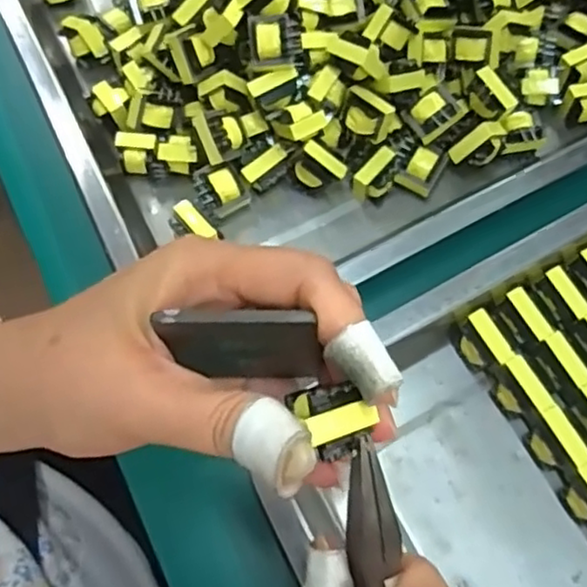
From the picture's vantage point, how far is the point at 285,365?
0.723ft

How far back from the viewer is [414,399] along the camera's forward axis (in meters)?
0.299

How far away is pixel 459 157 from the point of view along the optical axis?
32.8 cm

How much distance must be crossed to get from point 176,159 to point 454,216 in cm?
13.7

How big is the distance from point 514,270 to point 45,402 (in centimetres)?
20.5

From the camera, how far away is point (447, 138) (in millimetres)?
324

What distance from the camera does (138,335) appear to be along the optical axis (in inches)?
7.89

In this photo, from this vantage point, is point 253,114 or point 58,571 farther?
point 58,571

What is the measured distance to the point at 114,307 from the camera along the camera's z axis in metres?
0.204

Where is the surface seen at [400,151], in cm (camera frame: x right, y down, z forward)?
(5.4, -7.2, 32.7)

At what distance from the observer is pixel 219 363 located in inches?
8.57

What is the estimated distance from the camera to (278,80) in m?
0.313

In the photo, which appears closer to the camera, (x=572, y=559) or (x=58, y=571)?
(x=572, y=559)

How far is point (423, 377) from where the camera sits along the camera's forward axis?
11.90 inches

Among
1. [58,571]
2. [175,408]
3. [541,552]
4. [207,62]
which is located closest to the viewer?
[175,408]

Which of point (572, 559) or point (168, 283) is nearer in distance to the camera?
point (168, 283)

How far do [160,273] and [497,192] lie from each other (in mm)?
180

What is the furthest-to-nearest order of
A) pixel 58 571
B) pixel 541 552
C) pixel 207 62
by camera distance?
pixel 58 571 > pixel 207 62 > pixel 541 552

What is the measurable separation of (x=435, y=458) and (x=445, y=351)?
4.7 centimetres

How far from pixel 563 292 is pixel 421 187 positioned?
0.084m

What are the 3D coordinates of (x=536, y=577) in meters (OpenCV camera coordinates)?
(0.097, 0.112, 0.274)

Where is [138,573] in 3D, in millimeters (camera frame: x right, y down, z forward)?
(-92, 165, 421)

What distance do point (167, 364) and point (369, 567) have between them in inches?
3.17
